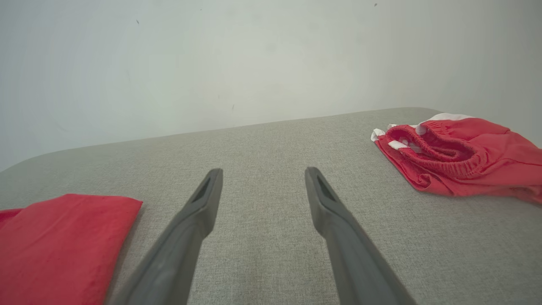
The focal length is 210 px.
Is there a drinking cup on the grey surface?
No, there is not.

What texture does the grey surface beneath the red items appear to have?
The grey surface has a fine, woven fabric texture.

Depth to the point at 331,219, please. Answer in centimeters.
7.9 centimeters

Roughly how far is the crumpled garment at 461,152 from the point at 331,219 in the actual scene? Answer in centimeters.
22.5 centimeters

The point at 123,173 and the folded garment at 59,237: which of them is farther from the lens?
the point at 123,173

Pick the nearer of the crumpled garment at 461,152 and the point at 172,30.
the crumpled garment at 461,152

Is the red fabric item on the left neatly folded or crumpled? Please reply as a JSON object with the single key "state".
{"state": "neatly folded"}

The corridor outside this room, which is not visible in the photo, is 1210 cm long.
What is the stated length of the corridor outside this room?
The corridor is stated to be 1210 cm long.

